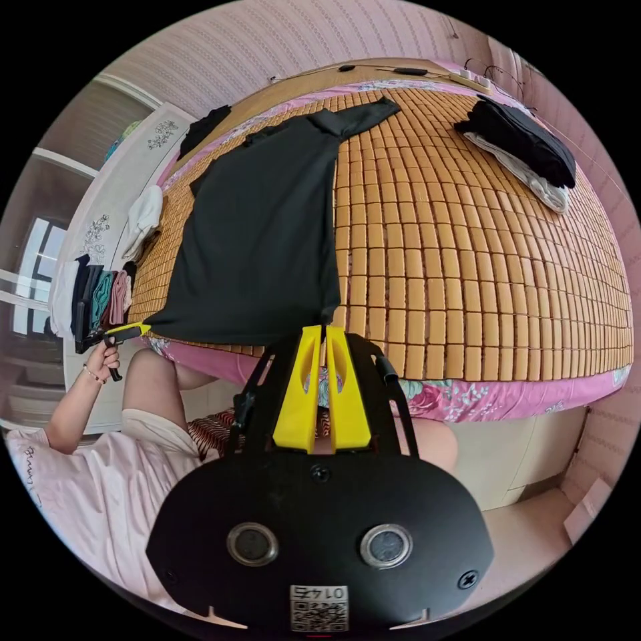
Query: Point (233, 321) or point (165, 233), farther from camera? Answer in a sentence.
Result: It would be point (165, 233).
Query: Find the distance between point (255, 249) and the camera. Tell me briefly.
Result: About 0.313 m from the camera.
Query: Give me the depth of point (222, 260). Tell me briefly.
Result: 0.342 m, roughly.
